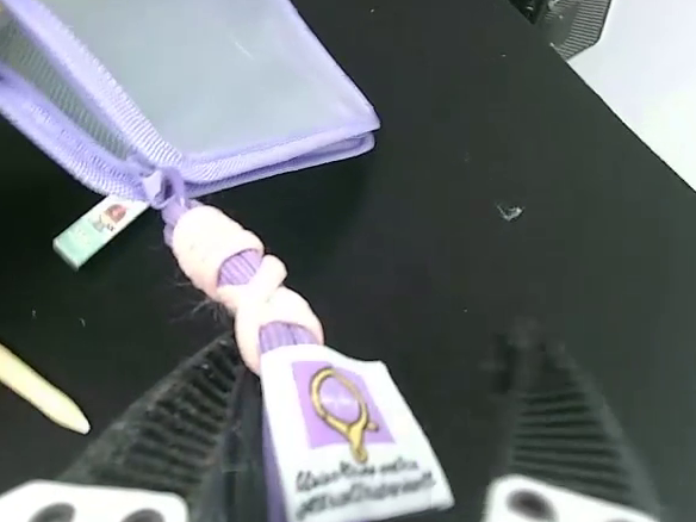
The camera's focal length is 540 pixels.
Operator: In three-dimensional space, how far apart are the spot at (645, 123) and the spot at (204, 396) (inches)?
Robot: 35.9 inches.
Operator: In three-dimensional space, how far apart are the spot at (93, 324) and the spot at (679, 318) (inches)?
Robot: 18.3 inches.
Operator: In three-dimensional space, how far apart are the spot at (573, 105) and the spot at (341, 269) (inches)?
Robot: 10.7 inches.
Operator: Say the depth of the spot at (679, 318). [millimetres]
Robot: 479 millimetres.
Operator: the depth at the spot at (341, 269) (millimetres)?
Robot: 345 millimetres.
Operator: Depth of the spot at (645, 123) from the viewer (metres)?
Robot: 0.839 metres.
